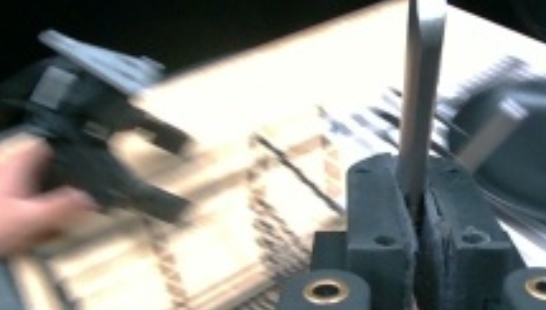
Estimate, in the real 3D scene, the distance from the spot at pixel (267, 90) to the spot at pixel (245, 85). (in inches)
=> Just about 1.2 in.
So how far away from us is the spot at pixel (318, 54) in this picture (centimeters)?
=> About 67.8 cm from the camera.
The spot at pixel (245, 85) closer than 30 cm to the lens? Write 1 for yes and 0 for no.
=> 0
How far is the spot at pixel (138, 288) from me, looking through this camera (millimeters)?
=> It's about 422 mm away.
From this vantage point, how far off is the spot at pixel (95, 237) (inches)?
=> The depth is 18.6 in.
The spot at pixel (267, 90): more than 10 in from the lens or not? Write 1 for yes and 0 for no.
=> 1
